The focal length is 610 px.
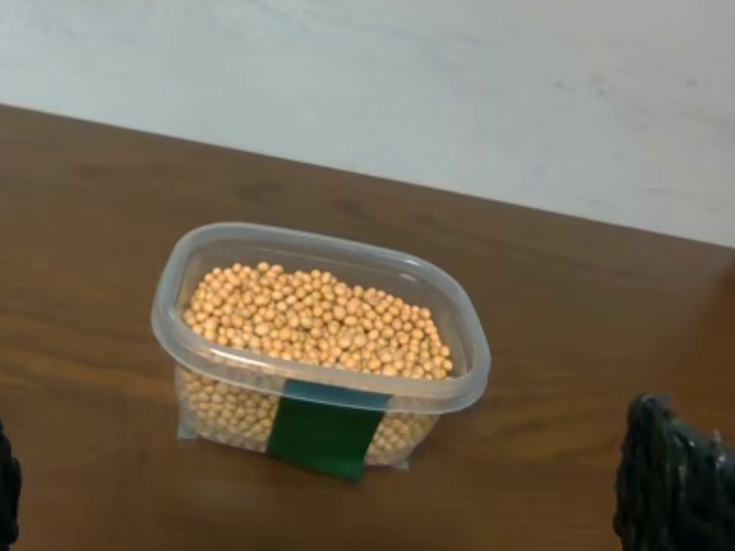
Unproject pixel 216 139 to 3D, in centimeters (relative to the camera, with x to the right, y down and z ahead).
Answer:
(-15.0, -13.5, 58.7)

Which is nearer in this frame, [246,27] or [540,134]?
[246,27]

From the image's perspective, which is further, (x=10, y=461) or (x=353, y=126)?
(x=353, y=126)

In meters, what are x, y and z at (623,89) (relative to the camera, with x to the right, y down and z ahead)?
(0.247, -0.182, 0.612)

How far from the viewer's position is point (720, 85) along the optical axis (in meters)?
0.623

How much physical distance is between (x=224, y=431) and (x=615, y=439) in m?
0.235

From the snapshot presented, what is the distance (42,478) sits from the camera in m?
0.255

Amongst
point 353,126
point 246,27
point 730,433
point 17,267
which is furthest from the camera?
point 353,126

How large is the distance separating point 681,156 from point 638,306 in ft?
0.723

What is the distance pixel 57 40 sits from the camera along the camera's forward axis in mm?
518

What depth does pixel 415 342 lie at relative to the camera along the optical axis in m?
0.315

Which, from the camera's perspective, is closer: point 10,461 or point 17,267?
point 10,461

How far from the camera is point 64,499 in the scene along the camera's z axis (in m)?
0.251

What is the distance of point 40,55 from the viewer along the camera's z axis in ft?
1.714

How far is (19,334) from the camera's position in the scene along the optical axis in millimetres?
320

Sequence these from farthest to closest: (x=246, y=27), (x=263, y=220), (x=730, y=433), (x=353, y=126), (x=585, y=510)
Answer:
(x=353, y=126)
(x=246, y=27)
(x=263, y=220)
(x=730, y=433)
(x=585, y=510)

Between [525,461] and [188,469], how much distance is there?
181 mm

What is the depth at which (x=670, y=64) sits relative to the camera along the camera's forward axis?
605 millimetres

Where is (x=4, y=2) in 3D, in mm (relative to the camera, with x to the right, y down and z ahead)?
(-319, -241, 496)

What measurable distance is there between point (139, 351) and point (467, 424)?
19.1 cm

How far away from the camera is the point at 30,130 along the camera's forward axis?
1.725ft

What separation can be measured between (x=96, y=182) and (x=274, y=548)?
34.3cm

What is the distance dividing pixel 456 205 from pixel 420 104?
10.5cm
